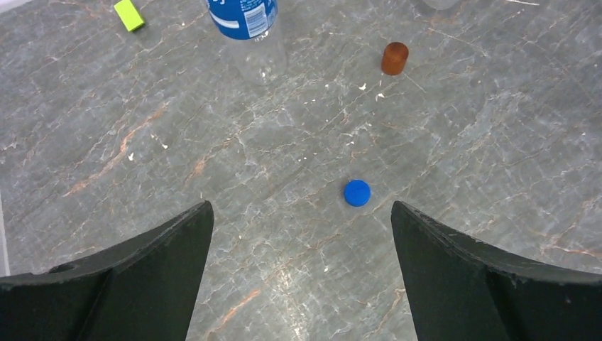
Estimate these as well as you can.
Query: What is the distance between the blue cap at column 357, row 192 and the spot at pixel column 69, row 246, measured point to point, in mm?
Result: 360 mm
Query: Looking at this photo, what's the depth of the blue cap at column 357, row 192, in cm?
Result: 34.8 cm
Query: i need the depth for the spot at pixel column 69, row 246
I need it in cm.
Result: 37.8 cm
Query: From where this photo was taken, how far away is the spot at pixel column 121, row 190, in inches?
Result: 15.3 in
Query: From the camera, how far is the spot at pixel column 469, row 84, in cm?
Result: 37.8 cm
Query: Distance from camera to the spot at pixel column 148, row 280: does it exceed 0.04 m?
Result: Yes
